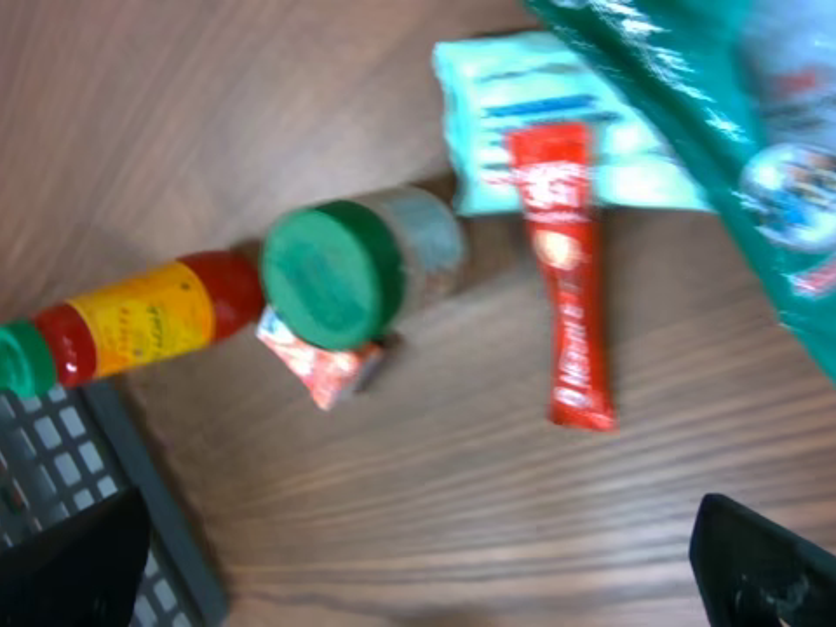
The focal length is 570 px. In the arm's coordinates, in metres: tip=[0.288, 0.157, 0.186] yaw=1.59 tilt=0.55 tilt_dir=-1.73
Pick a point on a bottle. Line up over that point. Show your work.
Bottle: at (155, 316)
Where the gripper would land: (648, 265)
Error right in the picture ≈ -0.250 m
Error up in the picture ≈ -0.047 m
Picture right, in the arm's axes = (cos(yaw), sin(yaw)) = (cos(1.59), sin(1.59)) = (-0.019, 1.000)
Picture up, in the arm's axes = (-sin(yaw), cos(yaw)) = (-1.000, -0.019)
Move = error right * picture right + error up * picture up = -0.250 * (-0.019, 1.000) + (-0.047) * (-1.000, -0.019) = (0.052, -0.249) m
Target = tip + move = (0.288, 0.157) + (0.052, -0.249) = (0.340, -0.092) m
Distance to move = sqrt(0.052^2 + (-0.249)^2) = 0.254 m
Already lined up (within 0.02 m)? 0.254 >= 0.02, so no
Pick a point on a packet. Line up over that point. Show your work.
Packet: at (519, 84)
Where the gripper would land: (648, 265)
Error right in the picture ≈ -0.054 m
Error up in the picture ≈ 0.076 m
Picture right, in the arm's axes = (cos(yaw), sin(yaw)) = (cos(1.59), sin(1.59)) = (-0.019, 1.000)
Picture up, in the arm's axes = (-sin(yaw), cos(yaw)) = (-1.000, -0.019)
Move = error right * picture right + error up * picture up = -0.054 * (-0.019, 1.000) + 0.076 * (-1.000, -0.019) = (-0.075, -0.055) m
Target = tip + move = (0.288, 0.157) + (-0.075, -0.055) = (0.213, 0.102) m
Distance to move = sqrt((-0.075)^2 + (-0.055)^2) = 0.093 m
Already lined up (within 0.02 m)? 0.093 >= 0.02, so no
